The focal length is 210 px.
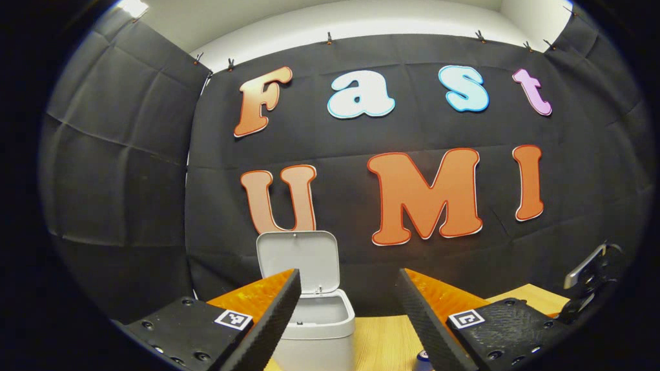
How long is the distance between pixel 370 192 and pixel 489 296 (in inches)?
29.42

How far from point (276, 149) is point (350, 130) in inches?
11.92

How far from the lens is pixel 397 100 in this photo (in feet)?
2.243

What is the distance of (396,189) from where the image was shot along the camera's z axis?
0.631 m

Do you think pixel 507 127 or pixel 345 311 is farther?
pixel 507 127

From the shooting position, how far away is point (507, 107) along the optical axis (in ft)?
1.804

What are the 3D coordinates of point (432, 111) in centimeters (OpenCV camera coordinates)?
(36.9, -30.0, 63.7)

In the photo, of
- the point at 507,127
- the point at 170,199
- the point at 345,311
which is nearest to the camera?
the point at 345,311

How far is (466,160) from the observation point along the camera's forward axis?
22.84 inches

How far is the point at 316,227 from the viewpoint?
2.285ft

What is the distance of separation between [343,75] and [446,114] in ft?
1.542

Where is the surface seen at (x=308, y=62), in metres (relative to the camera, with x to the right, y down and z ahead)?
(-0.116, -0.664, 0.827)

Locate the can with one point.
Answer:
[422,359]

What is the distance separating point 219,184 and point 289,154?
368mm

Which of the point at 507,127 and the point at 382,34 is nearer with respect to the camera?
the point at 507,127

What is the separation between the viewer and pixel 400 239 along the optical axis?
62.7cm

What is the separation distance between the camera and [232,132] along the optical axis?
0.861m

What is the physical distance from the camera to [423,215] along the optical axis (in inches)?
23.94
